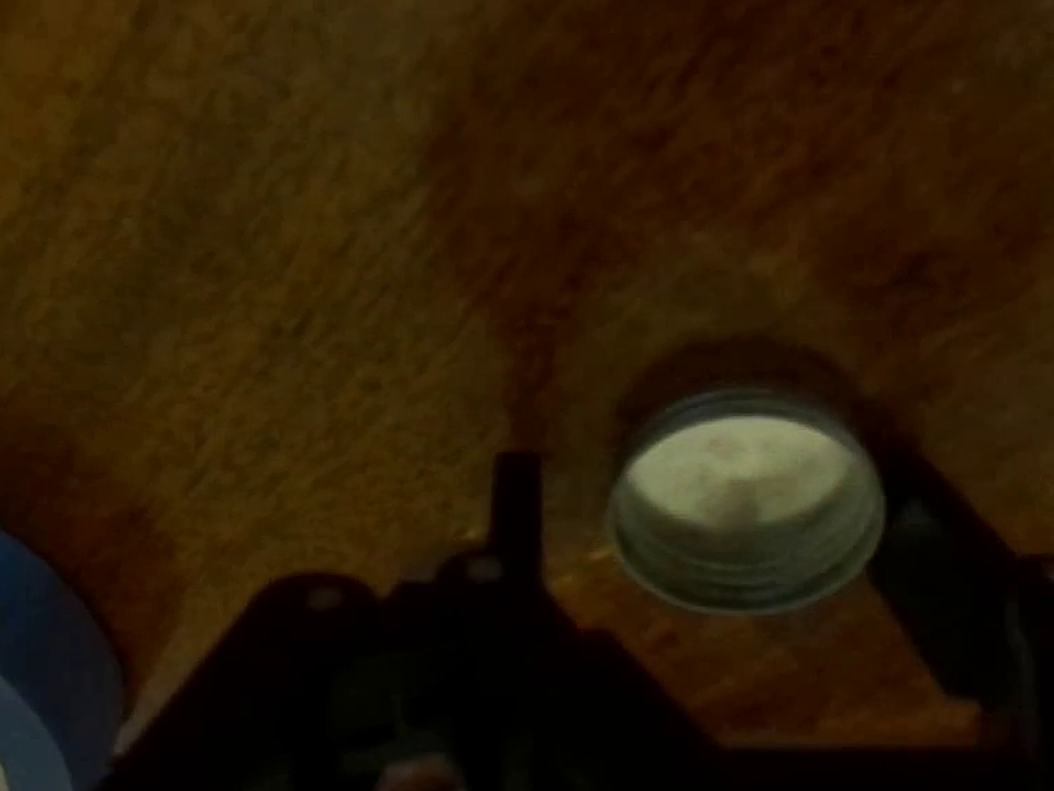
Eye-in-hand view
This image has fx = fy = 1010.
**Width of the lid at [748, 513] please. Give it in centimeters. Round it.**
4 centimeters

